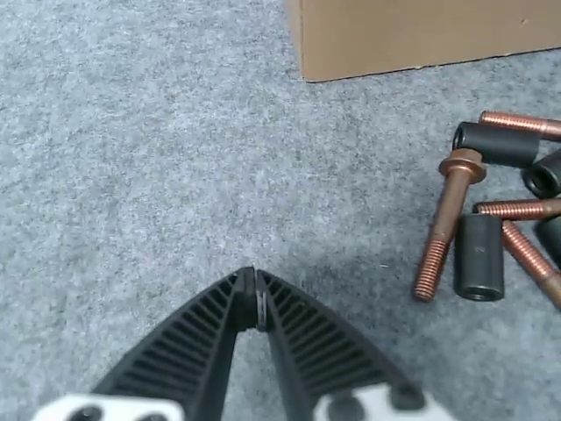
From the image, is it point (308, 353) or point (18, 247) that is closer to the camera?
point (308, 353)

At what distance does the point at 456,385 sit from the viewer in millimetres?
156

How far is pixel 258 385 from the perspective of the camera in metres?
0.16

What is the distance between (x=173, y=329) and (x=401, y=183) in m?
0.14

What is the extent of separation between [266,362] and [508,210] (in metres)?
0.13

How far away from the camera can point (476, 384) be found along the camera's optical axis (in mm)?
156

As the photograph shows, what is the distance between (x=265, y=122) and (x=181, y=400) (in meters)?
0.17

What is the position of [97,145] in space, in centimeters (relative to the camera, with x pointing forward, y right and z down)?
(22.0, -10.0, -3.6)

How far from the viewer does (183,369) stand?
0.288 feet

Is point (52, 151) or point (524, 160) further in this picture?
point (52, 151)

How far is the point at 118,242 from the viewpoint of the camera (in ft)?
0.63

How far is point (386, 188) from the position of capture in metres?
0.20

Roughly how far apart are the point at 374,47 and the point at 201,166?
0.11 meters

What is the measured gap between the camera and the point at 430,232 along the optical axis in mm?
179

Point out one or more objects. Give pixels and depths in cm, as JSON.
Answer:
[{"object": "sleeve", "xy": [481, 256], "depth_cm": 16.3}, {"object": "bolt", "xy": [447, 224], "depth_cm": 17.6}]

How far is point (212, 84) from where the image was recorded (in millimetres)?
236

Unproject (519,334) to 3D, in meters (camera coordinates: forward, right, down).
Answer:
(0.163, 0.099, 0.051)

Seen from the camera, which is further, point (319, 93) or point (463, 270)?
point (319, 93)
